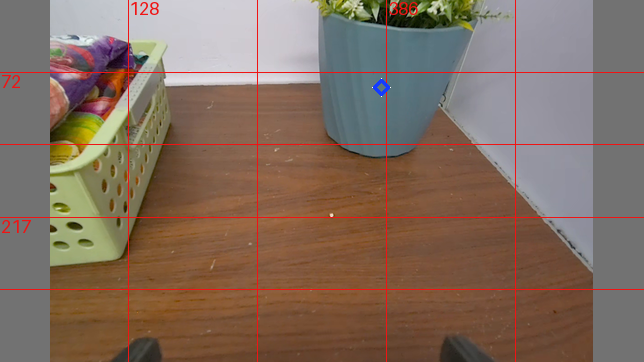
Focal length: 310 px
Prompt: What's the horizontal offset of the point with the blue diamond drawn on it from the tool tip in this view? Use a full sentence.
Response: Seen from the wrist camera, the point with the blue diamond drawn on it is offset from the fingertips by 82 mm to the right.

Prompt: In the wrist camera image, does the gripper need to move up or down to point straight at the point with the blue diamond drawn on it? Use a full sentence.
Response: To point straight at the point with the blue diamond drawn on it, the robot's hand shifts in its camera picture up.

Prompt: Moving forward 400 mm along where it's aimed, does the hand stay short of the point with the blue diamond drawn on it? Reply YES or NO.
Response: NO

